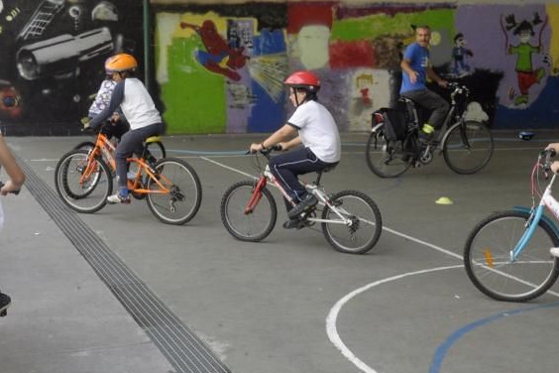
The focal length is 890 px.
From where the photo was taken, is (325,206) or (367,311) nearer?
(367,311)

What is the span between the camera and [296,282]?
6.76 meters

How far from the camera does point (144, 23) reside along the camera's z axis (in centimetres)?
1566

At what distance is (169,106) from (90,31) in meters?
1.88

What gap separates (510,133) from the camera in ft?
58.6

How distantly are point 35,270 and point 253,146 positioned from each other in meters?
2.07

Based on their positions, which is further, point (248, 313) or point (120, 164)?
point (120, 164)

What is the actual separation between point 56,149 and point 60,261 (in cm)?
714

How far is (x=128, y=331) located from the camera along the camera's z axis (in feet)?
18.3

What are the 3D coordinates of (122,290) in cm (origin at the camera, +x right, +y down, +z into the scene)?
(-114, 76, 656)

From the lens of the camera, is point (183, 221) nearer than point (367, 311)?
No

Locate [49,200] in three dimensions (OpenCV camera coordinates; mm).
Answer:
(-2515, 159, 9905)

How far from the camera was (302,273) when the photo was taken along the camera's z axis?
23.0 feet

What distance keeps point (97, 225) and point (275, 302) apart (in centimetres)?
305

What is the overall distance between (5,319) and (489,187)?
6.86 m

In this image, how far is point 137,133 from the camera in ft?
28.7

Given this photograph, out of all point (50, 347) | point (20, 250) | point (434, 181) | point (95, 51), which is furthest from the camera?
point (95, 51)

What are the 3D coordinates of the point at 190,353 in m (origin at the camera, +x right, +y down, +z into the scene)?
(-0.52, 0.97, 5.23)

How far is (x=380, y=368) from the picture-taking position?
4966 millimetres

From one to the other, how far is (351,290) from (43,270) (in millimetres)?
2420

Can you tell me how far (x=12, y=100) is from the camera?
15.3 m

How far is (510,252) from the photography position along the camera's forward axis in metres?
6.22

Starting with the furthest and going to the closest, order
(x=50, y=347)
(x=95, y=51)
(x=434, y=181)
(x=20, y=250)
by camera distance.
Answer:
(x=95, y=51)
(x=434, y=181)
(x=20, y=250)
(x=50, y=347)
